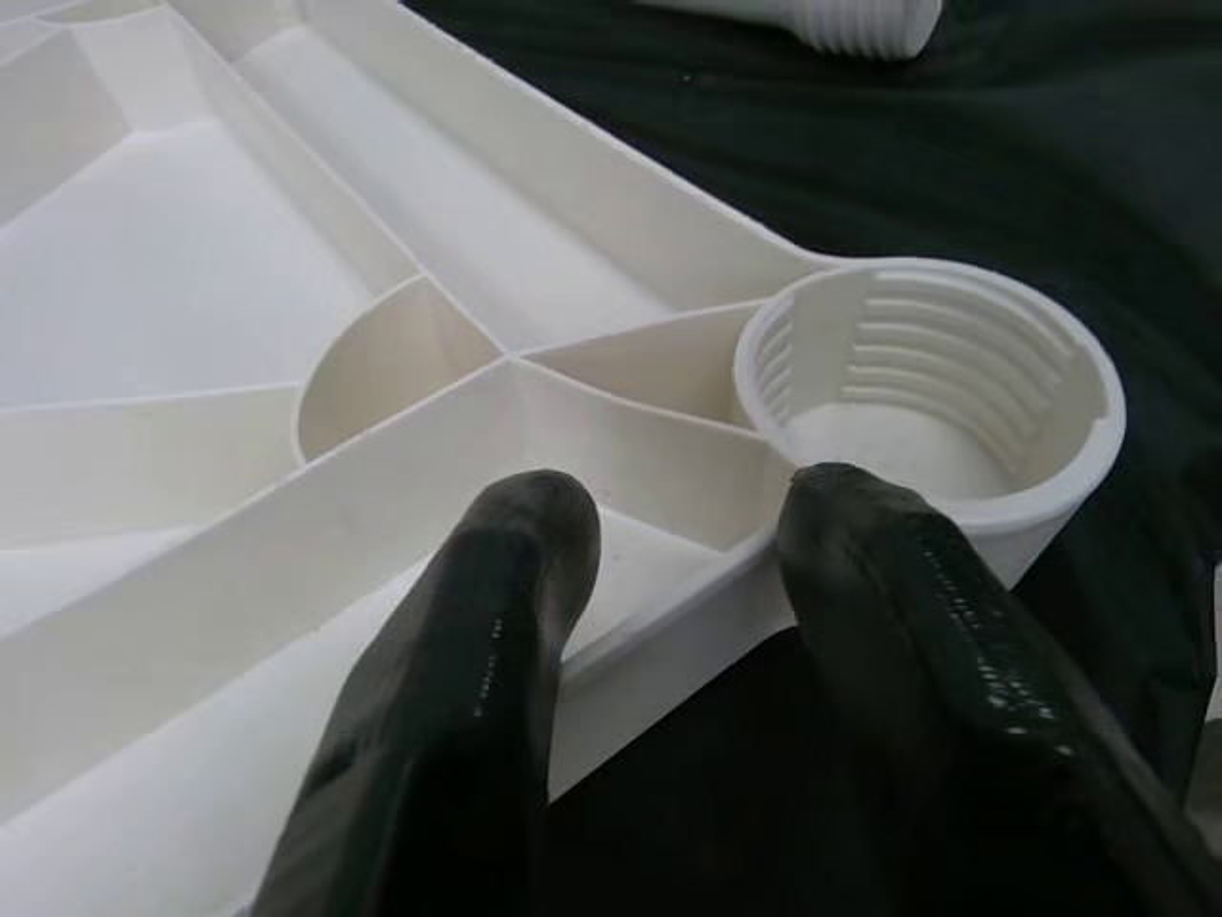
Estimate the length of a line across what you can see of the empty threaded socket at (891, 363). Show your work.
Actual size ≈ 5.3 cm
Endpoints: (775, 297), (1098, 482)
Size in pixels = sqrt((1098 - 775)^2 + (482 - 297)^2) = 372 px
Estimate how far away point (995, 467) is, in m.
0.127
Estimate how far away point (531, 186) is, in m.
0.193
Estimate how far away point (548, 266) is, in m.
0.182
